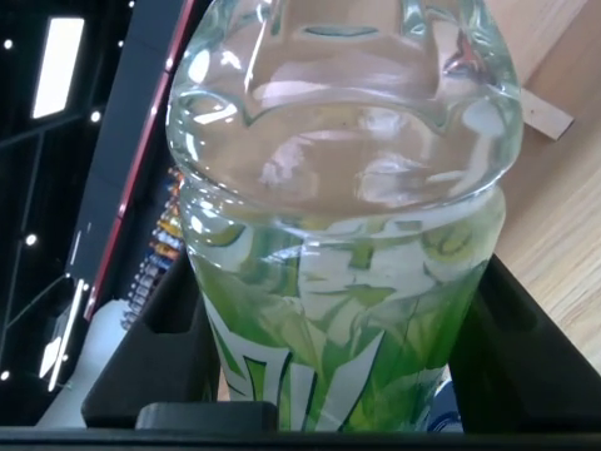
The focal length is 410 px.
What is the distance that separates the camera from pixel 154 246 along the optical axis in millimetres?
2234

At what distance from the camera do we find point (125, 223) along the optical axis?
217.4 centimetres

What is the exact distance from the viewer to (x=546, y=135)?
0.934 ft

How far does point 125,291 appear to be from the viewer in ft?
7.903

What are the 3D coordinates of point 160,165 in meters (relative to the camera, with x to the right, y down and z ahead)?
(-0.712, -0.305, 2.070)

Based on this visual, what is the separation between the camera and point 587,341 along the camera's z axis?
18.9cm

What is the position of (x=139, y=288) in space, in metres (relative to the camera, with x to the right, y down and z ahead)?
(-0.923, 0.363, 2.328)

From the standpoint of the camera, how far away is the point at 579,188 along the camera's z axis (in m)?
0.236

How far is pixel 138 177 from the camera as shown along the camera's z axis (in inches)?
82.45

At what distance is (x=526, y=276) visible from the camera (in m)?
0.244

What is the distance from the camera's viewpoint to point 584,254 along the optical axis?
212mm

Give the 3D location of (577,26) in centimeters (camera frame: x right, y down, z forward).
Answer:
(21.2, -15.2, 30.7)
